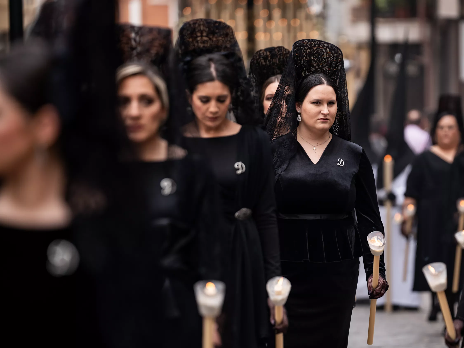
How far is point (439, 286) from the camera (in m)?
9.281
